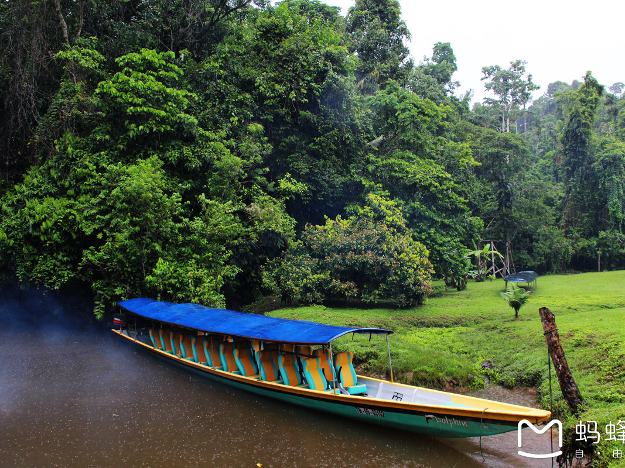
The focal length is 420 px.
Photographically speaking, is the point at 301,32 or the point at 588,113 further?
the point at 588,113

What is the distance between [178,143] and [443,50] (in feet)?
94.5

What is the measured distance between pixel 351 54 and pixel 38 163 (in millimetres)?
15751

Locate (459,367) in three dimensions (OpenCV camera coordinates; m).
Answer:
(3.12, 2.83, 8.87)

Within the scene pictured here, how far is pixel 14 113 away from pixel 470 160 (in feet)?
65.1

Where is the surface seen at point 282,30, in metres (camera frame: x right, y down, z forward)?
(-1.28, -8.74, 18.02)

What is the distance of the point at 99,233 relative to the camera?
13403mm

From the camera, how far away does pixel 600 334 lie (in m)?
8.47

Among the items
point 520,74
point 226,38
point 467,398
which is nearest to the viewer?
point 467,398

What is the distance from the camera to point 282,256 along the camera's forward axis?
16.9m

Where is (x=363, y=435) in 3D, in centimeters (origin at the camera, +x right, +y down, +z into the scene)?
(82, 325, 674)

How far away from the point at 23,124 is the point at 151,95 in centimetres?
532

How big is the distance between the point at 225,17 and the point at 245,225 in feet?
31.8

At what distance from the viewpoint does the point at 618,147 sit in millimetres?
27260

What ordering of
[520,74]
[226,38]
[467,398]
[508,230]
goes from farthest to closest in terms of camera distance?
[520,74], [508,230], [226,38], [467,398]

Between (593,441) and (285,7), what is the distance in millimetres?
18422

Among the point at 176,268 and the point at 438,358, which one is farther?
the point at 176,268

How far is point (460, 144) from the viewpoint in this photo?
21877 millimetres

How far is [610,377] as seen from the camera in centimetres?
681

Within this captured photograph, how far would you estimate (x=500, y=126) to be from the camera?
40098mm

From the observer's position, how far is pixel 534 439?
20.7 ft

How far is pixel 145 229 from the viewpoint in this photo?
530 inches
